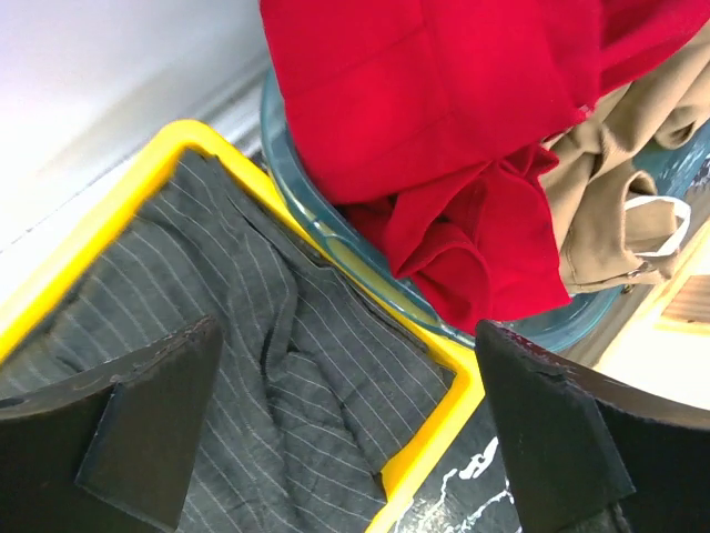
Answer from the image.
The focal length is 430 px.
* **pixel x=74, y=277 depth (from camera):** 238 millimetres.
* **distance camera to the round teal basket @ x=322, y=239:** 236 millimetres.
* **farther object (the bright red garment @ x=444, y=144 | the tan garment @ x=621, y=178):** The tan garment.
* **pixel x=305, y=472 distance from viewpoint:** 251 millimetres.
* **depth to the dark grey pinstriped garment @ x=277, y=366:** 258 millimetres.
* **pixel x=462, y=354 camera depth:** 265 millimetres.
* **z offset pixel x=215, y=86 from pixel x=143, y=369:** 204 millimetres.
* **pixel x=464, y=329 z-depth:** 231 millimetres.
